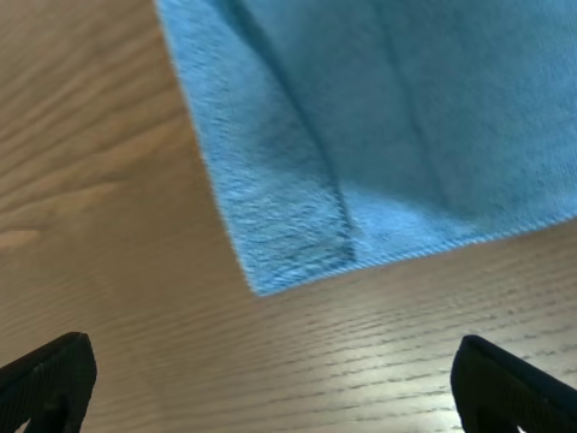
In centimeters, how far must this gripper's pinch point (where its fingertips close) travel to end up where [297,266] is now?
8.9

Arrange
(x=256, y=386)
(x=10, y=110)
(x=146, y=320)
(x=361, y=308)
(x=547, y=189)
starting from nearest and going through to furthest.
(x=547, y=189), (x=361, y=308), (x=256, y=386), (x=146, y=320), (x=10, y=110)

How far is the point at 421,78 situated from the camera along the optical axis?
0.16 metres

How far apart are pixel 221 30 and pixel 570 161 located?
15.4 cm

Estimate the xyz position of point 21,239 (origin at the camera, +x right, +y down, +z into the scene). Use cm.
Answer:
(-17.7, 1.6, 24.8)

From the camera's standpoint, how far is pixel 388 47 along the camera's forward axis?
6.34 inches

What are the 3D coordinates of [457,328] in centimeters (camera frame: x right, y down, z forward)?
(7.0, 4.7, 16.5)

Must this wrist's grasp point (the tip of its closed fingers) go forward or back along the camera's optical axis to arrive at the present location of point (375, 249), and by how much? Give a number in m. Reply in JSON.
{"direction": "forward", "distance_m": 0.076}

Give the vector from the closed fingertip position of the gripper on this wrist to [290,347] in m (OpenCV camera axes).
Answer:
(0.006, 0.030, 0.096)

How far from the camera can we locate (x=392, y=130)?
164 millimetres

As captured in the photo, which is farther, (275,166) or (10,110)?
(10,110)

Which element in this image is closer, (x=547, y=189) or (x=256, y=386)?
(x=547, y=189)

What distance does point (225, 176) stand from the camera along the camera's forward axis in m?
0.19

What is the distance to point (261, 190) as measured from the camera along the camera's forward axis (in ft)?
0.60

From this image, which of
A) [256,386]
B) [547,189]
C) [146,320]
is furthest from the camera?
[146,320]

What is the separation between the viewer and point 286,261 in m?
0.18

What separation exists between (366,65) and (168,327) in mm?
167

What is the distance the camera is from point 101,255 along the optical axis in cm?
22.6

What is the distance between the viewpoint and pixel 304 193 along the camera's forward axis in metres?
0.18

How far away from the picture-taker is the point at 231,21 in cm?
18.0

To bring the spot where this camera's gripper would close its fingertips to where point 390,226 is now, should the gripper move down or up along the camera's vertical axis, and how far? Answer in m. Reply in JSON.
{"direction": "up", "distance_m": 0.030}

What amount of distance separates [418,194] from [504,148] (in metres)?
0.04

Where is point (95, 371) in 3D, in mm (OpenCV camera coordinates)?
(-50, 40, 97)

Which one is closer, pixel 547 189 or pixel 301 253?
pixel 547 189

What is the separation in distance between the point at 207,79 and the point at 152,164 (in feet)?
0.18

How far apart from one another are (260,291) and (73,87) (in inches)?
6.32

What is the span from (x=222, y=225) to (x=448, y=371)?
0.399 ft
